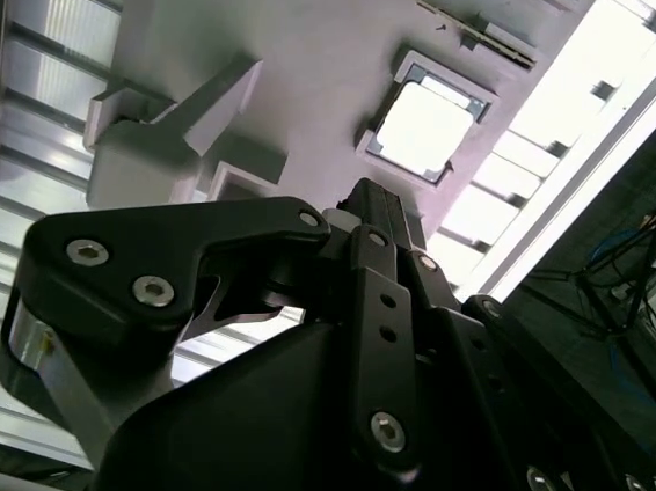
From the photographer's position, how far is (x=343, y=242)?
0.125 metres

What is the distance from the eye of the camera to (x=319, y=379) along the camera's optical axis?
0.257 ft

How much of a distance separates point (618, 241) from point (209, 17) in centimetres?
127.9

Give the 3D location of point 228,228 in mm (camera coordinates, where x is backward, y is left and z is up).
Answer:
(-100, 21, 4)

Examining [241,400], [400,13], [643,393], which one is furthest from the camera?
[643,393]

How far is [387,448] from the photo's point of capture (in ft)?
0.208

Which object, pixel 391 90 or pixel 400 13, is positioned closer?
pixel 400 13

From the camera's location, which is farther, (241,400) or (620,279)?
(620,279)

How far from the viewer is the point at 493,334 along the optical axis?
0.372ft

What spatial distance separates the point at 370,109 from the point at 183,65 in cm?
10.7

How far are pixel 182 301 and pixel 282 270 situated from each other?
38 mm

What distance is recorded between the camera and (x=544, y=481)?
0.067 meters

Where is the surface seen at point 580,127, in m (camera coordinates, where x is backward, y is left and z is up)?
(-0.265, -0.149, 0.070)

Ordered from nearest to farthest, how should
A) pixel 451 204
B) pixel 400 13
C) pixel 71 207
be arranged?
pixel 400 13 < pixel 451 204 < pixel 71 207

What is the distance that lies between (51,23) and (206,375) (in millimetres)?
266

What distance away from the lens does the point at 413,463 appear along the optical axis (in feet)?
0.207

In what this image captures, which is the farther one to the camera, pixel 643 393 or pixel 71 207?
pixel 643 393

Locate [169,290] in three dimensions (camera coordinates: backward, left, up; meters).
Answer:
(-0.078, 0.027, -0.007)

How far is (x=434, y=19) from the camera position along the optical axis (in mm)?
233

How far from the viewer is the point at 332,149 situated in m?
0.276

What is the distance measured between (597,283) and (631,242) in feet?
0.468

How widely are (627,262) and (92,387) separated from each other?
1380mm

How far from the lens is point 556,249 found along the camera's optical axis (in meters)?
1.258
